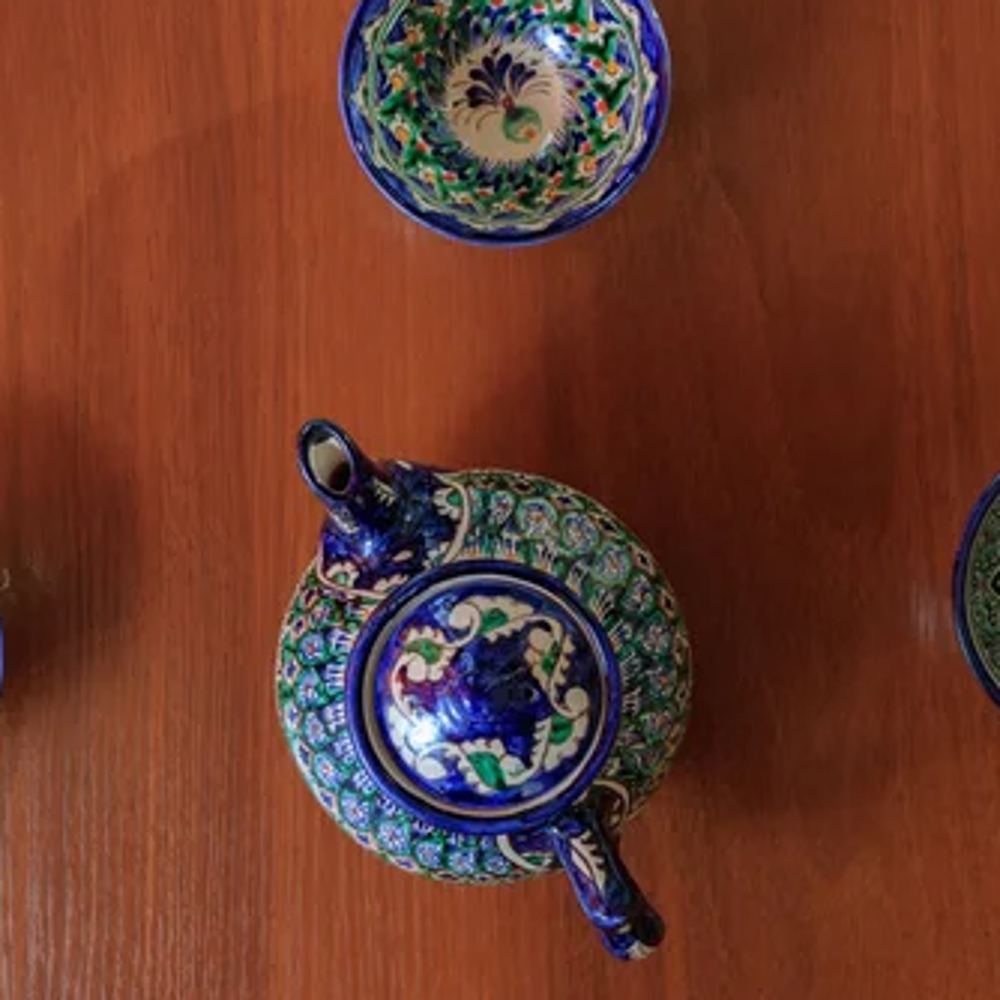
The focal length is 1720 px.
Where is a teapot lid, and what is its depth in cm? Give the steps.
Position in the image: (483, 696)
Edges: (384, 606), (585, 788)
Size in the image = √((585 − 384)² + (788 − 606)²) = 271 px
True size ≈ 7.7 cm
Distance from the camera = focal length × true size ÷ size in the image = 1720 × 7.7 ÷ 271 = 48.9 cm
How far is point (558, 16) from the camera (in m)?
0.645
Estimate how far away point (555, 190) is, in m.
0.642
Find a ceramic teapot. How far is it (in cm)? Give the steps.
Position in the image: (483, 675)
Edges: (321, 423), (651, 944)
Size in the image = √((651 − 321)² + (944 − 423)²) = 617 px
True size ≈ 17.8 cm
Distance from the camera = focal length × true size ÷ size in the image = 1720 × 17.8 ÷ 617 = 49.6 cm
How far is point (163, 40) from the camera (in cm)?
66.0
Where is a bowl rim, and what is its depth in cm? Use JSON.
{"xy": [645, 25], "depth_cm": 62.3}
